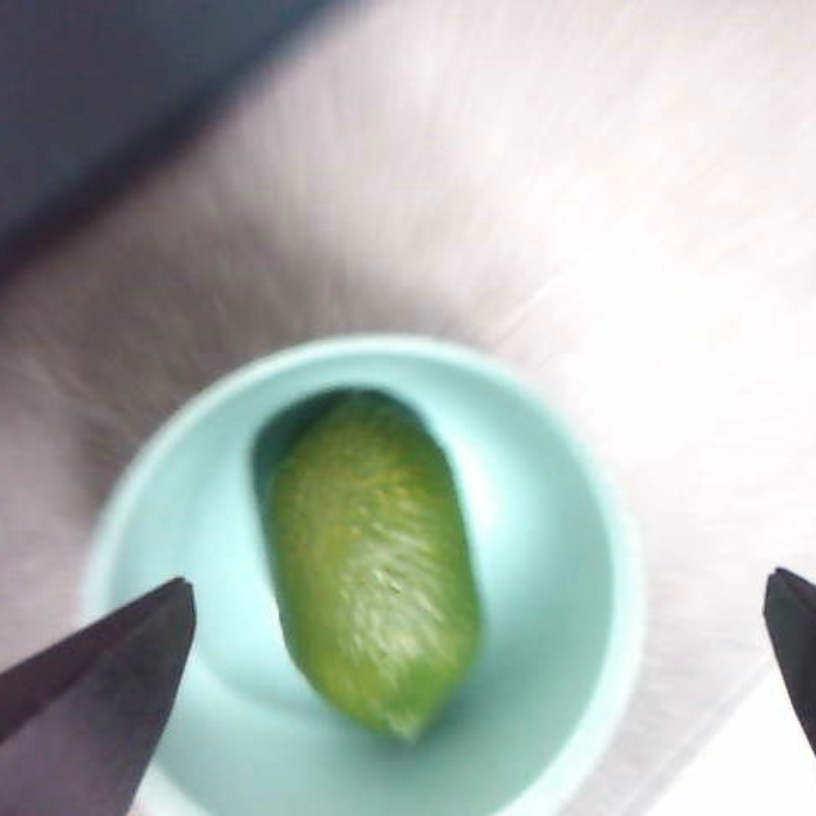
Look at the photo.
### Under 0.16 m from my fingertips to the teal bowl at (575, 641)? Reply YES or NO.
YES

